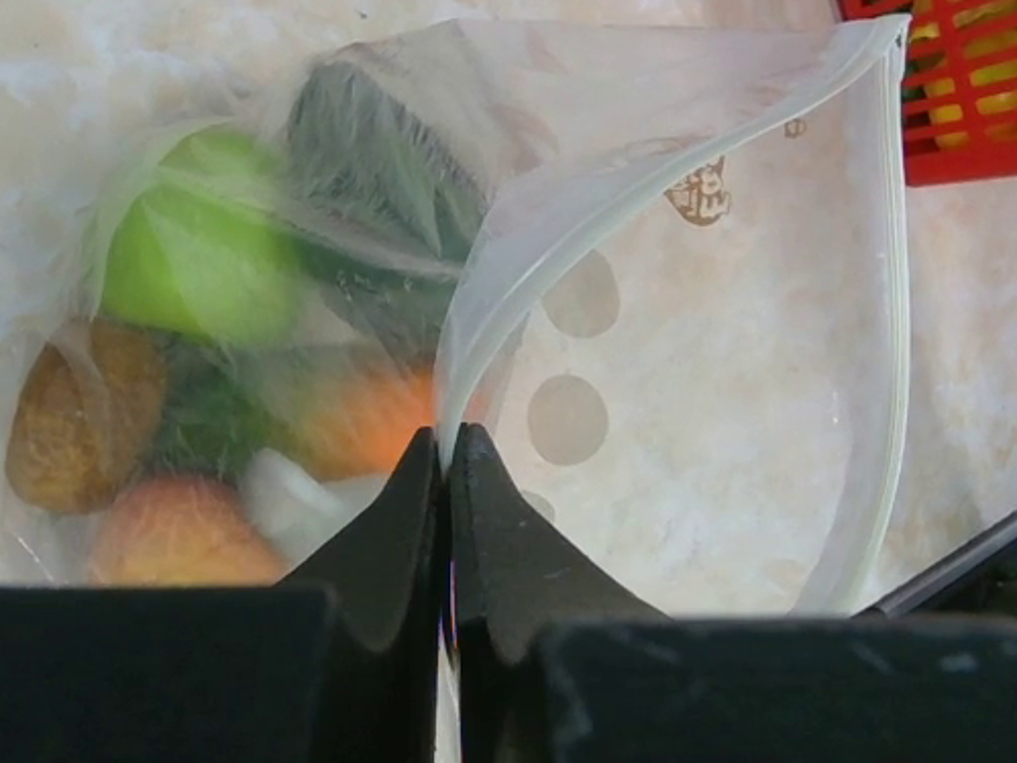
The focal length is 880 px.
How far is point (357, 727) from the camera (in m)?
0.043
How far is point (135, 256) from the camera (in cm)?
27.3
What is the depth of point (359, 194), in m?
0.290
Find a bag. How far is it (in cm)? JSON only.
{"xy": [620, 331], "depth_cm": 42.4}
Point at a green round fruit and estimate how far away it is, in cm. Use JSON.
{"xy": [200, 274], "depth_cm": 27.4}
